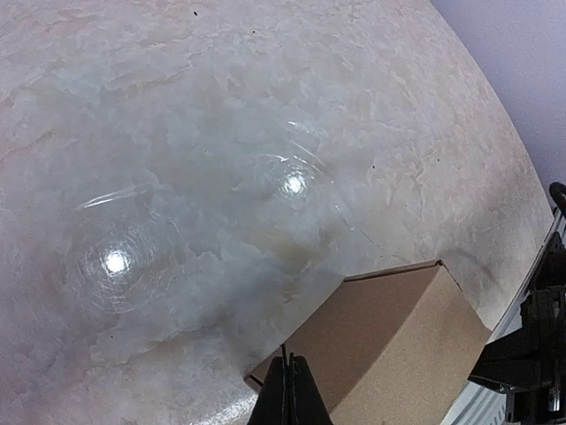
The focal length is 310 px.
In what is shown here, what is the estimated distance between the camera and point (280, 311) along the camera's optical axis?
217 millimetres

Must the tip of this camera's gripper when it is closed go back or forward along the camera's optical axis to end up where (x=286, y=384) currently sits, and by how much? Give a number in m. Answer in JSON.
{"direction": "back", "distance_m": 0.019}

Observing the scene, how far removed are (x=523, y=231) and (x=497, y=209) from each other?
0.271ft

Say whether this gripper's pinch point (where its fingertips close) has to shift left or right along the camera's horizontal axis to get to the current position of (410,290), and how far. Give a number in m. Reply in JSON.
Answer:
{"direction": "right", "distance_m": 0.067}

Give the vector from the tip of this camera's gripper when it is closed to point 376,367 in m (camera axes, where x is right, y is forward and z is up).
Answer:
(0.040, 0.029, -0.018)

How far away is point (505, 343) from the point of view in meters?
0.162

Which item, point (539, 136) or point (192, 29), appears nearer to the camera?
point (192, 29)

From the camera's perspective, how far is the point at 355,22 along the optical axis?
36.1 cm

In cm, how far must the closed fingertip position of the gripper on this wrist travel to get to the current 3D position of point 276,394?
2.5

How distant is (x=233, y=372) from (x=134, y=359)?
6.6 centimetres

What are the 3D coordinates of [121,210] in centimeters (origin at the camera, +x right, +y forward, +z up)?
(-11.1, 19.4, 0.2)

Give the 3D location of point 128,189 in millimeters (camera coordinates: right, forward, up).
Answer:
(-108, 200, 17)

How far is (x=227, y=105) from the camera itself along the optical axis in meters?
0.248

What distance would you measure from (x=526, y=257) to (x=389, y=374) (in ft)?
1.337

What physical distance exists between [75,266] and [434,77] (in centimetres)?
48.6

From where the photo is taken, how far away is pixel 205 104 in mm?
241

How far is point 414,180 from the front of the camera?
309 millimetres

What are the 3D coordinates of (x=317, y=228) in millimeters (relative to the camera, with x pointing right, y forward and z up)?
(27, 247, -13)

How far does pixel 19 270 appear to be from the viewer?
0.153 meters

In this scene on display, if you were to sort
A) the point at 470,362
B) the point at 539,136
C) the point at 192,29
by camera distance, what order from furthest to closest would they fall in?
the point at 539,136
the point at 192,29
the point at 470,362

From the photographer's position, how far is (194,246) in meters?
0.207

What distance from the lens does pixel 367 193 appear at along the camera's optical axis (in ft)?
0.911

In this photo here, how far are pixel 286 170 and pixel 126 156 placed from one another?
0.415 feet

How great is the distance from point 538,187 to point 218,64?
1.946ft

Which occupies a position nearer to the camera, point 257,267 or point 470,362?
point 470,362

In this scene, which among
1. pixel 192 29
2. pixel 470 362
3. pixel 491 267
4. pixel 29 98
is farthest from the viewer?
pixel 491 267

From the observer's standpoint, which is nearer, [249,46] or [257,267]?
[257,267]
